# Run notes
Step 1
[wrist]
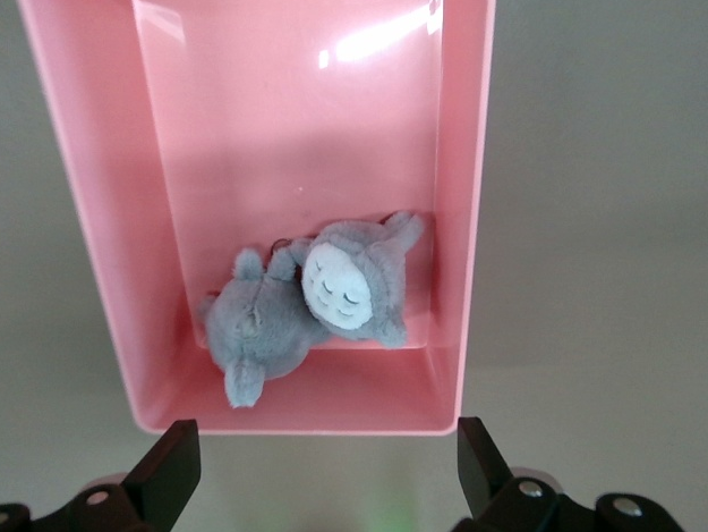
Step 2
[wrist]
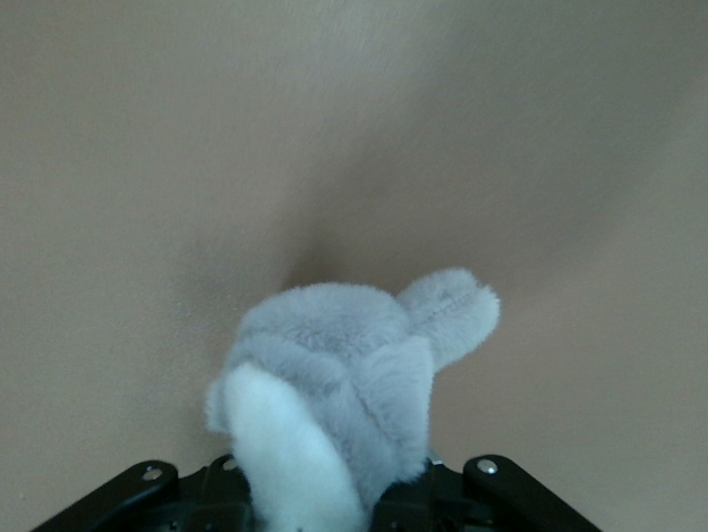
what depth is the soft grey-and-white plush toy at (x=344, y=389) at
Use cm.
11 cm.
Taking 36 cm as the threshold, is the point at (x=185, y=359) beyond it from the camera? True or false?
False.
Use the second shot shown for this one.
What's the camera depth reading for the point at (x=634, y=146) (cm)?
17 cm.
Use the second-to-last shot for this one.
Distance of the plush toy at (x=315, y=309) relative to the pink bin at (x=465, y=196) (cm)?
14 cm.
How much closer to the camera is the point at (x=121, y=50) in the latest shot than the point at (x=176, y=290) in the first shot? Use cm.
22 cm.
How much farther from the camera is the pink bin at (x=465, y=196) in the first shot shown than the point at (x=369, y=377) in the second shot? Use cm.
16 cm.
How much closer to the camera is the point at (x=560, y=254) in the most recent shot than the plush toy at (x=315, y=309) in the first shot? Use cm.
15 cm.
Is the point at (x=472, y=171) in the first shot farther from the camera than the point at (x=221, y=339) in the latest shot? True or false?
True.
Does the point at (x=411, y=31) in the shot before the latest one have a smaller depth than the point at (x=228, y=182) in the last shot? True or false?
False.
